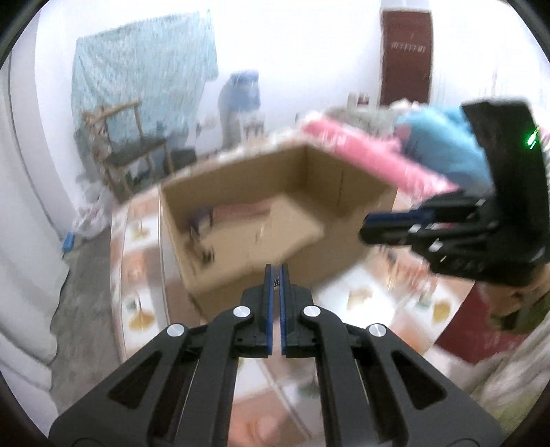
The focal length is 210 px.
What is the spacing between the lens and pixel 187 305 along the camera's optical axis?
0.262 meters

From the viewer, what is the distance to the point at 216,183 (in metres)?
0.357

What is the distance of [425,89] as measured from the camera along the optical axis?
1.799 m

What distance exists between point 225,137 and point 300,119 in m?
1.296

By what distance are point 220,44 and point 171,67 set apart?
47.2 cm

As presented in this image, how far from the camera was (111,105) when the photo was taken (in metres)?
1.148

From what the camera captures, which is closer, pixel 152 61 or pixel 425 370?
pixel 425 370

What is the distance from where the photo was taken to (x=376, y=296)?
262 mm

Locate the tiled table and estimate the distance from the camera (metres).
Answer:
[375, 303], 0.254 metres

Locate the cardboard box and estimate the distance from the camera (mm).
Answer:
(275,213), 409 mm

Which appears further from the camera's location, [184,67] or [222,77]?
[222,77]

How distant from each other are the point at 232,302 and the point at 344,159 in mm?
287

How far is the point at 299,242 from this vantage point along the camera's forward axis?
1.147 ft

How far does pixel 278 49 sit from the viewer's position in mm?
1573

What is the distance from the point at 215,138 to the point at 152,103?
2.328 ft

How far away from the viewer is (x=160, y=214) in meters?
0.428

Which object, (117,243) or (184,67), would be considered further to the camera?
(184,67)

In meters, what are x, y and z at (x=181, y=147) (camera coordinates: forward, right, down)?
(1.723, -0.873, -0.654)

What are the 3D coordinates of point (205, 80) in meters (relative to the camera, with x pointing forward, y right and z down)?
(1.480, -0.617, -1.206)
